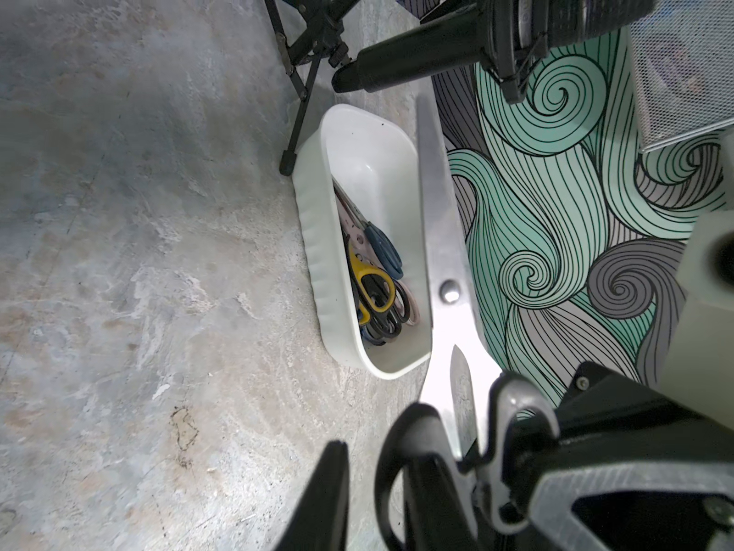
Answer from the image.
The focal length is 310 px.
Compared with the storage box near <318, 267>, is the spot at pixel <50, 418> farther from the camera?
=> No.
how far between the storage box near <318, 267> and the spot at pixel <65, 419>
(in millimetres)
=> 189 millimetres.
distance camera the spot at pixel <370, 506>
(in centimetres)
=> 33.0 centimetres.
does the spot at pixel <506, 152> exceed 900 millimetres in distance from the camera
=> No.
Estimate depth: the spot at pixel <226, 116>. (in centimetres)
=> 27.2 centimetres.
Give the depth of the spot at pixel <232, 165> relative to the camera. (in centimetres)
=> 27.0 centimetres.
